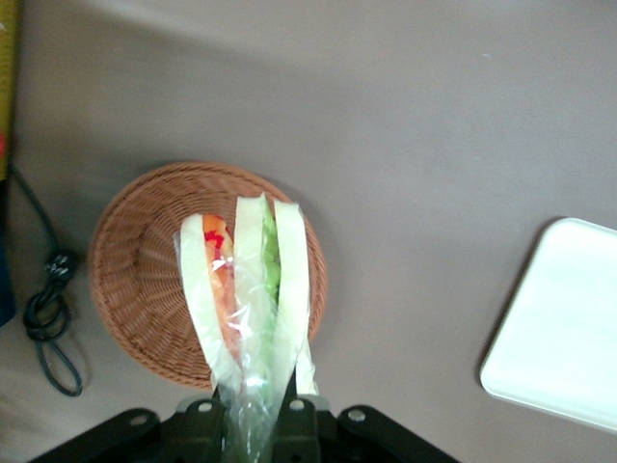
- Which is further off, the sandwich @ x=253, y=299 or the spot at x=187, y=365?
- The spot at x=187, y=365, I'd say.
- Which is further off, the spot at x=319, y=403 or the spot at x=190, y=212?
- The spot at x=190, y=212, I'd say.
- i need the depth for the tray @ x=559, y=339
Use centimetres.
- 50.6 cm from the camera.
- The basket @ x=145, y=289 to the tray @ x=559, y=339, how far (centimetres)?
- That's roughly 56.8 cm.
